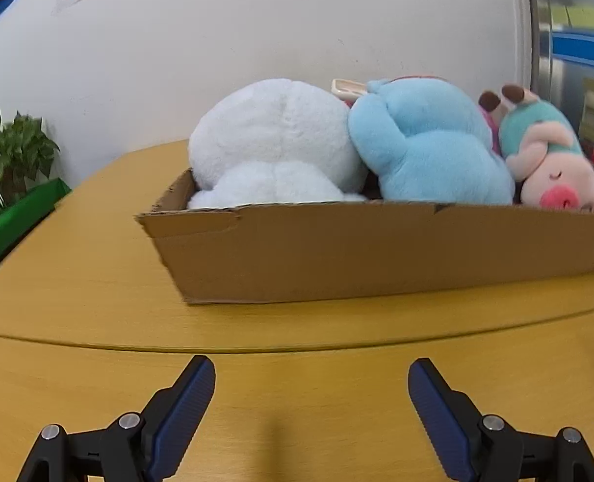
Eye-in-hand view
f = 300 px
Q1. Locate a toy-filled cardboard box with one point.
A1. (377, 252)

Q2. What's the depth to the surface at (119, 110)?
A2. 708 mm

